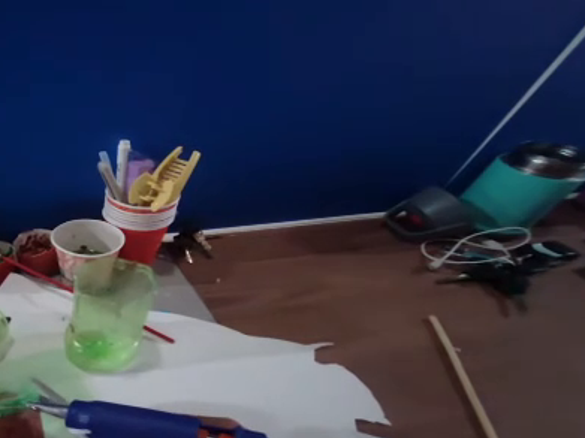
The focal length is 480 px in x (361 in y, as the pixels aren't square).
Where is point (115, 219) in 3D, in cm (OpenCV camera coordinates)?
(-16.5, -0.4, 46.2)

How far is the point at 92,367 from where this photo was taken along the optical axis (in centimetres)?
37.1

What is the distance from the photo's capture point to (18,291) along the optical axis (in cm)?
41.0

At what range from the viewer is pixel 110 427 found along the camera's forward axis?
0.717 ft

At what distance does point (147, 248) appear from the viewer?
50.1 centimetres

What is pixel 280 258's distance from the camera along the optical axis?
24.05 inches

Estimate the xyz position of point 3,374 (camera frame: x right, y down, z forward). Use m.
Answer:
(-0.225, 0.173, 0.333)

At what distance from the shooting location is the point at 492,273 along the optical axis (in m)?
0.692

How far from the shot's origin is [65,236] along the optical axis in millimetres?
466

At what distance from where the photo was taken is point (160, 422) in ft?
0.743

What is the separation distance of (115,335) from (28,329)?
0.288ft

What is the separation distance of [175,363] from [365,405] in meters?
0.160

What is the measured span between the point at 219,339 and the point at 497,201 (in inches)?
17.47

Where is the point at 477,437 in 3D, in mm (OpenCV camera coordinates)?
(137, 232, 453)

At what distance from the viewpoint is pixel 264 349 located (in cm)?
46.6
